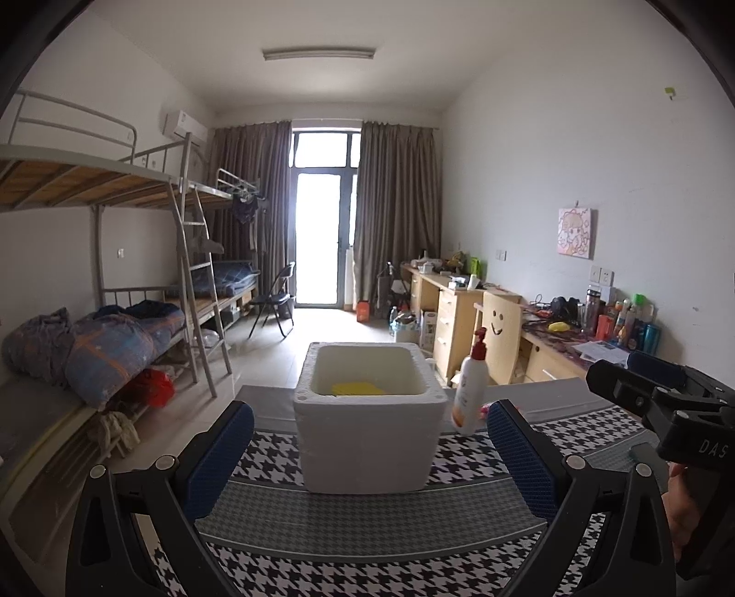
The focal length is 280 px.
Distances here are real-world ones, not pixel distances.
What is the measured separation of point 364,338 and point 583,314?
222.3 centimetres

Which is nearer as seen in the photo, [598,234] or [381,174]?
[598,234]

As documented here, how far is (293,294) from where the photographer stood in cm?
397.1

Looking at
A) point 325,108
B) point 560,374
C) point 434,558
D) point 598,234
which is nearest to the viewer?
point 434,558

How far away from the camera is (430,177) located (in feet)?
11.72

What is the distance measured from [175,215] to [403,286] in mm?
2539

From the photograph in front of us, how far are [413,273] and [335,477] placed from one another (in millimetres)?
3084

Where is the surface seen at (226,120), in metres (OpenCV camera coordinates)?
(-2.119, -2.956, 3.006)

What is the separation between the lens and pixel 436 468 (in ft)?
1.28

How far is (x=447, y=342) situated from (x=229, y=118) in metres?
4.23

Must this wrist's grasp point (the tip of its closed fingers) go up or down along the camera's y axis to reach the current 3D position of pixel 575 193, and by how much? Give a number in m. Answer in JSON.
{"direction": "up", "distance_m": 0.802}

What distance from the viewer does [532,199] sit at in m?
1.71

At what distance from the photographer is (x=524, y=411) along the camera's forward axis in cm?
53.3

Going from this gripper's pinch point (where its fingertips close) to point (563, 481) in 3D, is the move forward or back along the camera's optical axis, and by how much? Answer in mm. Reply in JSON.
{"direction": "back", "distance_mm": 73}

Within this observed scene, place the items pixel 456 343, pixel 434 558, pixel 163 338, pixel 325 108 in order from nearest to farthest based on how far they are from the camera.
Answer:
1. pixel 434 558
2. pixel 163 338
3. pixel 456 343
4. pixel 325 108

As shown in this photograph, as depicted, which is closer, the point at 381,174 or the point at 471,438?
the point at 471,438

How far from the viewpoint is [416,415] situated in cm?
29.9

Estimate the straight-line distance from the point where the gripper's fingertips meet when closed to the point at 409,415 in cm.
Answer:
18.7

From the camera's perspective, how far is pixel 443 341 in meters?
2.18

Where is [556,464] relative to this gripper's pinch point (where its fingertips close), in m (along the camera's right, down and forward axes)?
(0.057, 0.009, -0.067)

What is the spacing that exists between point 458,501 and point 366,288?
11.891 ft

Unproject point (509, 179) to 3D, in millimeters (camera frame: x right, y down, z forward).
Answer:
(1191, -1199, 1988)

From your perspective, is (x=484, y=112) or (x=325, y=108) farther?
(x=325, y=108)

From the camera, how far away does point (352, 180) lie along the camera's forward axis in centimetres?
364.5

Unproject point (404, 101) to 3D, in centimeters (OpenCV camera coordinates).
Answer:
(48.4, -303.4, 304.5)

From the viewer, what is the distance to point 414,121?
3.32m

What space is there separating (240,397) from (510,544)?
0.56 metres
